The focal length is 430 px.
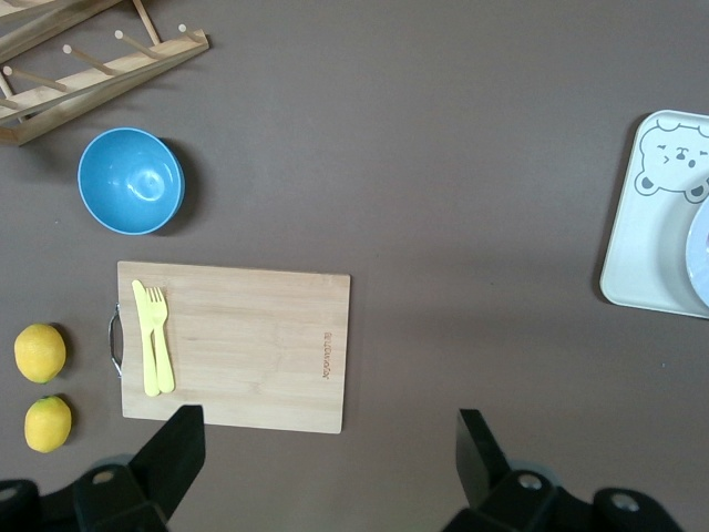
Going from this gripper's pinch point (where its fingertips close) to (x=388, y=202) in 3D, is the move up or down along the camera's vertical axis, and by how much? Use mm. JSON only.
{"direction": "up", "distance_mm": 157}

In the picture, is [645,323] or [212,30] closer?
[212,30]

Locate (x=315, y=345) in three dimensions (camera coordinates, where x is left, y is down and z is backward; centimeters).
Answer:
(6.1, 10.6, -61.2)

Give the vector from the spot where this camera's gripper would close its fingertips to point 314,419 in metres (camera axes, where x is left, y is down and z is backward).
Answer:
(0.054, 0.156, -0.466)

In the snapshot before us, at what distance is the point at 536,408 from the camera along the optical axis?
0.63 m

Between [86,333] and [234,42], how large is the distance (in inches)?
18.26

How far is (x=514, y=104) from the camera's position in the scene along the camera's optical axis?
57.0 centimetres

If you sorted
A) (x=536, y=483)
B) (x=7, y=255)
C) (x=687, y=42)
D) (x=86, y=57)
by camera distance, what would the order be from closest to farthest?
1. (x=536, y=483)
2. (x=86, y=57)
3. (x=687, y=42)
4. (x=7, y=255)

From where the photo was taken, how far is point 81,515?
3.61 inches

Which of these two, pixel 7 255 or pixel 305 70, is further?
pixel 7 255

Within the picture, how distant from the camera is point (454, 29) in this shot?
55.6cm

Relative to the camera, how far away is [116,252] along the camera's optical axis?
0.61m

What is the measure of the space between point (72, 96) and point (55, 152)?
0.341 feet

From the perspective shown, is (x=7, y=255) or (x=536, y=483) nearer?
(x=536, y=483)

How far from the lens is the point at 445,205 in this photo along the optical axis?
0.59 m

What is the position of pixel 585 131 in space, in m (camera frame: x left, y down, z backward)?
(-0.306, -0.188, -0.573)

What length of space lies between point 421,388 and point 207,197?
410mm

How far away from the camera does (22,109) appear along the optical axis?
51.6 centimetres

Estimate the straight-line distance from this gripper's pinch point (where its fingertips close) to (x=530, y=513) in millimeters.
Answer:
87

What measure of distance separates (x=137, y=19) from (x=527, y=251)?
2.004 ft

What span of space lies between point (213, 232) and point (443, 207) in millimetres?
323

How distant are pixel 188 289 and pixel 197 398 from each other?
16.3 centimetres

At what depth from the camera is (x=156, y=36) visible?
55.8cm

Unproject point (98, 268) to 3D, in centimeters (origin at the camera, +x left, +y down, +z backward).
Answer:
(37.4, -0.3, -61.4)

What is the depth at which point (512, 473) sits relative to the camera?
0.11 meters

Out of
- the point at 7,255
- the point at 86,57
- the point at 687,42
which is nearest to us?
the point at 86,57

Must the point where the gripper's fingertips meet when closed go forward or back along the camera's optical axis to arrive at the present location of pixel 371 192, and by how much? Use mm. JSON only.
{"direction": "forward", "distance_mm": 427}
